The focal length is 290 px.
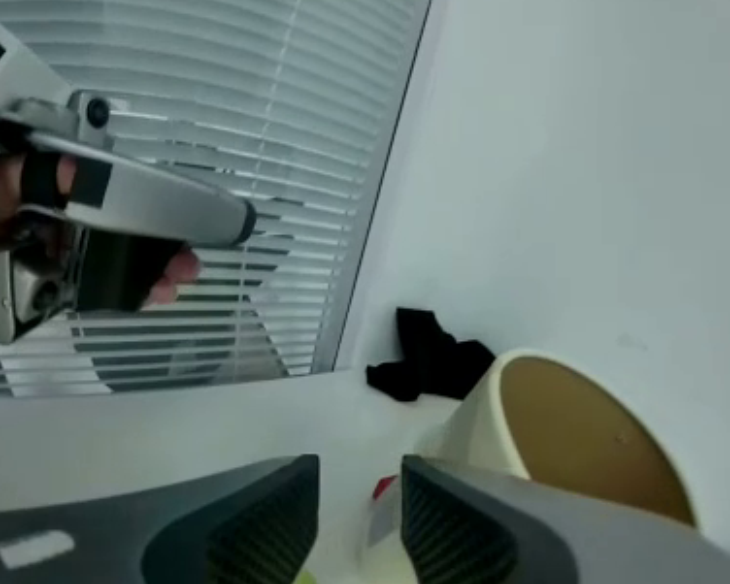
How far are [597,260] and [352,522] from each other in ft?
1.749

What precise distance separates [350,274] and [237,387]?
232mm

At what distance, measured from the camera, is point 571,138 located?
1.496 ft

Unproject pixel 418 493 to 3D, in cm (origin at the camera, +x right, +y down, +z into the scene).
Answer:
(1.9, 7.1, 8.9)

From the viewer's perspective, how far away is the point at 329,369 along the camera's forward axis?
1.585ft

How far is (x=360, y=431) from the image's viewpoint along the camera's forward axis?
36.4cm

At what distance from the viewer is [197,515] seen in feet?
0.182

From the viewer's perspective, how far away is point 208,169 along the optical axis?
300 mm

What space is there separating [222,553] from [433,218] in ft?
1.647

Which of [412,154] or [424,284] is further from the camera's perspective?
[424,284]

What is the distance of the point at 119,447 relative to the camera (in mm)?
229

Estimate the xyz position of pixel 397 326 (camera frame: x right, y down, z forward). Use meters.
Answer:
(0.057, 0.062, 0.511)

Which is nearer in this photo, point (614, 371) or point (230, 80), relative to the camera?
point (230, 80)

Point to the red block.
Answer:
[379, 489]

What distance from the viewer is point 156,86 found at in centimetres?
23.4

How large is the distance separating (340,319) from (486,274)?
0.335 metres

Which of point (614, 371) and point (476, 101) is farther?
point (476, 101)

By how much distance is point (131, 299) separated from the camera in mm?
137
